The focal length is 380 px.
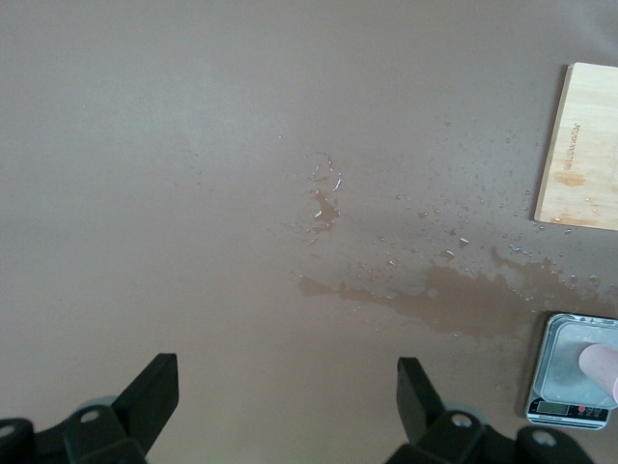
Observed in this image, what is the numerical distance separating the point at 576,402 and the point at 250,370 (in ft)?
1.820

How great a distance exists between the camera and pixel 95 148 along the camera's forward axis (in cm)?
57.7

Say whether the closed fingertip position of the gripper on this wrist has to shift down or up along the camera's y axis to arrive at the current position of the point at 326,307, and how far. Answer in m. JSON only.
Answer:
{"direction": "down", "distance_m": 0.058}

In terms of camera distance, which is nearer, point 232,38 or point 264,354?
point 232,38

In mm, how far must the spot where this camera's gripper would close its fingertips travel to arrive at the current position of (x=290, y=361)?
506

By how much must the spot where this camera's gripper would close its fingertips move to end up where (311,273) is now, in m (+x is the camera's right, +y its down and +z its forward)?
(0.009, -0.002, 0.453)

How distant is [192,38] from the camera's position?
550mm

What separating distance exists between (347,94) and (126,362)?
0.577 metres

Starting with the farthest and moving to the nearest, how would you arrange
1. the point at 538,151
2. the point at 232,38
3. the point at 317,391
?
1. the point at 317,391
2. the point at 538,151
3. the point at 232,38

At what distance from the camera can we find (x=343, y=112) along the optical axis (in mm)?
572

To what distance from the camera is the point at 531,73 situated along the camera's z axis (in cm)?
56.5

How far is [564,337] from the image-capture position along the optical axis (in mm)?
604

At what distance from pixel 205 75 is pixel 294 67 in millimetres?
136

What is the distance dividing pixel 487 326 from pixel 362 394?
0.808 ft

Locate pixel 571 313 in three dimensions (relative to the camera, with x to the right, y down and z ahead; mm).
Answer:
(440, 131, 629)

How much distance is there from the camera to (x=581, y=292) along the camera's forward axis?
62.9cm

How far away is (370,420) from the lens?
0.668 m

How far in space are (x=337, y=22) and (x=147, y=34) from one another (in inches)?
11.08

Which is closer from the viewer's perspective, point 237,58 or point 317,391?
point 237,58

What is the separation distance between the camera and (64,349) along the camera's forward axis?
0.636 m

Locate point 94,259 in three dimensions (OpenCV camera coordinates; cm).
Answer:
(-35.6, 3.8, 60.8)

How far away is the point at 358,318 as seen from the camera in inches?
24.92

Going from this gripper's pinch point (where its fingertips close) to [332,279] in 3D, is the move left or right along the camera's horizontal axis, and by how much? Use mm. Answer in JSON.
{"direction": "right", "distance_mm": 44}

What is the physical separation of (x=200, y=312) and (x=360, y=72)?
18.19 inches

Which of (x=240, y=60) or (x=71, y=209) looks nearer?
(x=240, y=60)

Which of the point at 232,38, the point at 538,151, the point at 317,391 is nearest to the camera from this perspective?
the point at 232,38

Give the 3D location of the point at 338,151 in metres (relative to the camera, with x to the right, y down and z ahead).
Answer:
(0.041, -0.132, 0.583)
